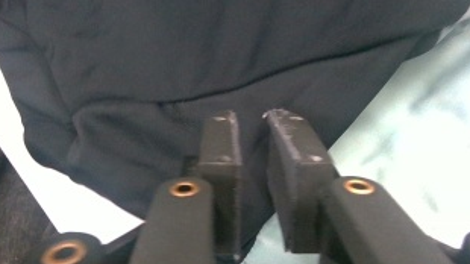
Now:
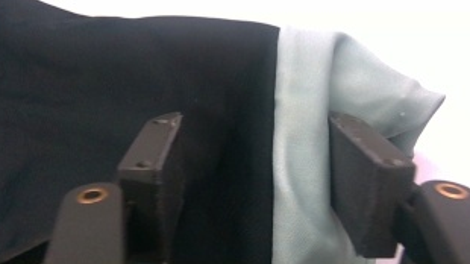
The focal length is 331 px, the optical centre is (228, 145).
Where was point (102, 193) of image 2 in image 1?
on the gripper
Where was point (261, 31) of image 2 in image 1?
out of view
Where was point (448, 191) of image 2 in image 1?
on the gripper
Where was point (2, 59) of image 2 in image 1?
out of view
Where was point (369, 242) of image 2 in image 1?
on the gripper
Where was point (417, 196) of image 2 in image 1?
on the gripper
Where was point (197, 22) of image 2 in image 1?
out of view
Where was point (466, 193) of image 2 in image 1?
on the gripper
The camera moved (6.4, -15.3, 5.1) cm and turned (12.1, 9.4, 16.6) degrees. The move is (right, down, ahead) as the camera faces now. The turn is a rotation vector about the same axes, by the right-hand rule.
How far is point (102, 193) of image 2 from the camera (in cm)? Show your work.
Same point in image 1: it moves with the camera, so can't triangulate
Depth: about 7.2 cm
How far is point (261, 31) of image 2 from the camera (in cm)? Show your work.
Same point in image 1: out of view, so can't triangulate
Depth: about 11.7 cm
